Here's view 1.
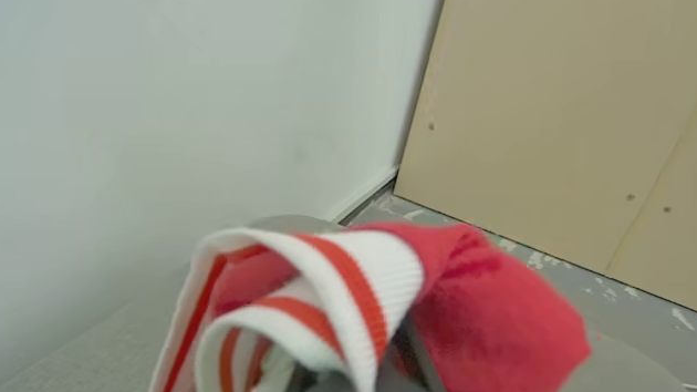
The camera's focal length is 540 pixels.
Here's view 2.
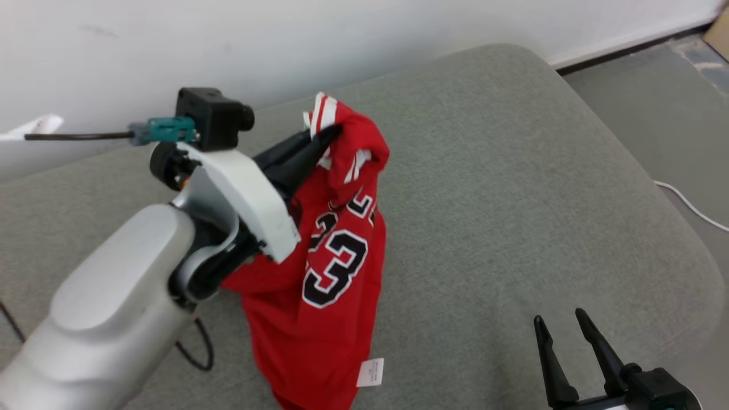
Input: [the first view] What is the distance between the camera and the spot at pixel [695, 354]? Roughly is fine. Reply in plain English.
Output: Approximately 109 cm.
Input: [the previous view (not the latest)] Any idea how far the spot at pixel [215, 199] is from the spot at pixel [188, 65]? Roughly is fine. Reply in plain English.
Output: Just about 19 cm.
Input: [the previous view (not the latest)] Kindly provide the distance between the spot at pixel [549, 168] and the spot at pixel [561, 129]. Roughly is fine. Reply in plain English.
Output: Approximately 9 cm.
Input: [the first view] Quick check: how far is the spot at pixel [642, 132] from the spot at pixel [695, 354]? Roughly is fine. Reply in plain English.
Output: roughly 47 cm
